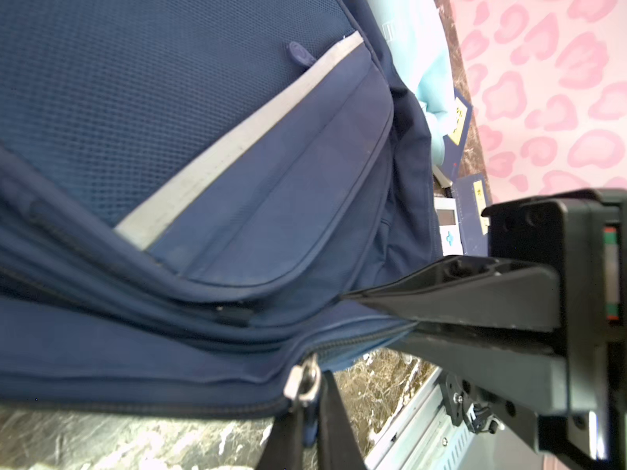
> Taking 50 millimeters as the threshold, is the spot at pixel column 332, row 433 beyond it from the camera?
yes
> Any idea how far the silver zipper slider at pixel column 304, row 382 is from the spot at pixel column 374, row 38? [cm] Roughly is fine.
24 centimeters
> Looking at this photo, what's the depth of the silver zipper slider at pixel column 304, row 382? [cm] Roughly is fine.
8 centimeters
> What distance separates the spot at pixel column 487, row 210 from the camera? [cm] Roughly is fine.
15 centimeters
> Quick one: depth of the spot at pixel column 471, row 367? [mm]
97 millimeters
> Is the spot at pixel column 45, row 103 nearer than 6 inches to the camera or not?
yes
